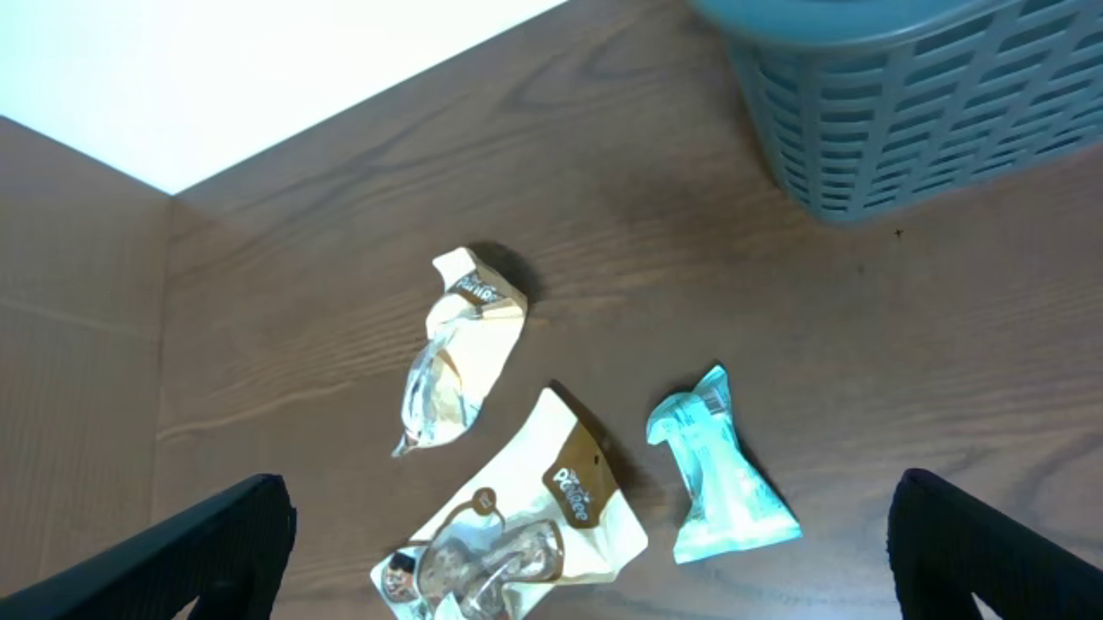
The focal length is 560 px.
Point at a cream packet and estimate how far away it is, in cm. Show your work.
Location: (476, 317)
Edge pixels: (445, 442), (484, 265)
Span in the image = sqrt((484 - 445)^2 + (442 - 265)^2) = 181 px
Real span ≈ 16.0 cm
Distance = focal length * real span / span in the image = 560 * 16.0 / 181 = 49.5 cm
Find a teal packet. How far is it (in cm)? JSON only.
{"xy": [741, 519], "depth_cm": 37.5}
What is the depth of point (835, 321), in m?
0.419
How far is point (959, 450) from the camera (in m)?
0.369
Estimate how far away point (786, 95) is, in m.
0.266
